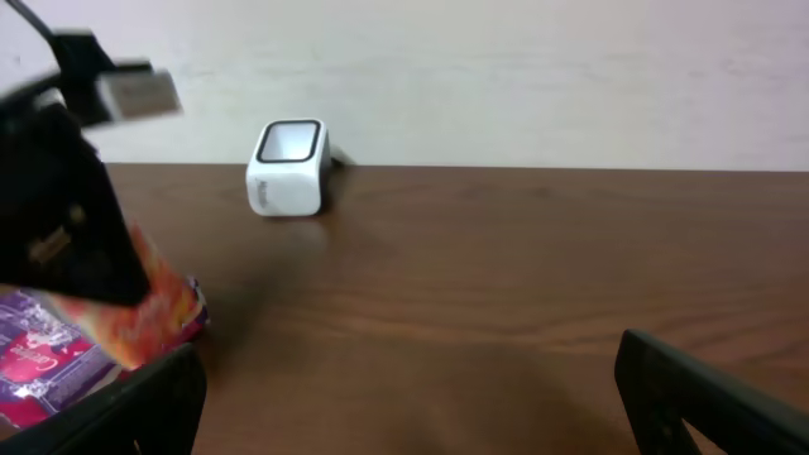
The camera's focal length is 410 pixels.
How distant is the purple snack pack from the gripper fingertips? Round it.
The gap between the jaw tips and the purple snack pack is about 27 cm.
